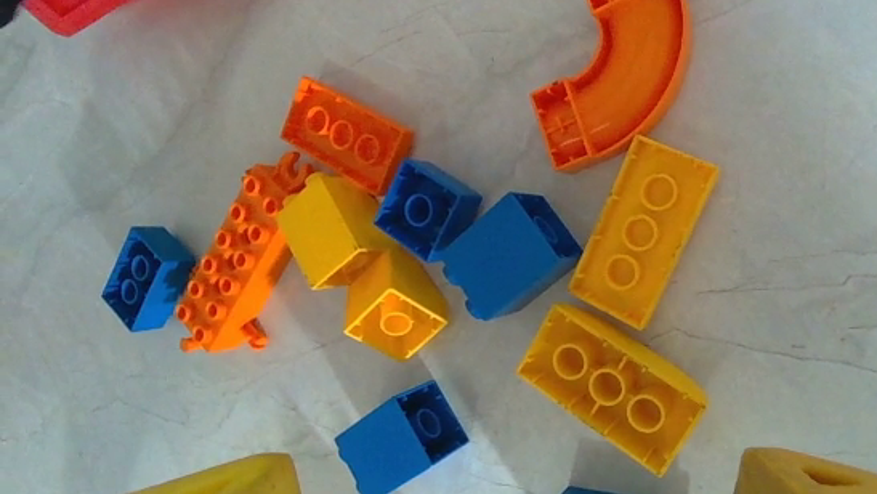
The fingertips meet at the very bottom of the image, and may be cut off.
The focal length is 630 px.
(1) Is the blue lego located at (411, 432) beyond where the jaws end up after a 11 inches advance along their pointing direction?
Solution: no
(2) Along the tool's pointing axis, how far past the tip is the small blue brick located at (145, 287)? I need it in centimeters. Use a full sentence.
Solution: The small blue brick located at (145, 287) lies ahead of the gripper tips, along the gripper axis, by 22.3 centimeters.
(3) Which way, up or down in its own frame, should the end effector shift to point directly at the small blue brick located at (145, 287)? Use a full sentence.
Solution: To aim directly at the small blue brick located at (145, 287), the end effector must shift, in its own frame, down.
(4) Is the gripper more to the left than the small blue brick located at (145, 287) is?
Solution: no
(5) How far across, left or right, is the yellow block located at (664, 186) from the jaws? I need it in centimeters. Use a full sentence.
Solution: Relative to the jaws, the side-to-side position of the yellow block located at (664, 186) is 5.5 centimeters right.
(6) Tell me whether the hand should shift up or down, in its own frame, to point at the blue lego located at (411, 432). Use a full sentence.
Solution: To aim directly at the blue lego located at (411, 432), the end effector must shift, in its own frame, down.
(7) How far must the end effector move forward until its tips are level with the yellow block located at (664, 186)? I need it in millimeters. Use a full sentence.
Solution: The fingertips would come level with the yellow block located at (664, 186) after a forward move of 145 millimeters.
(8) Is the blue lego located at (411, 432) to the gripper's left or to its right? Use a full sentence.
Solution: Horizontally, the blue lego located at (411, 432) is offset from the gripper to the left.
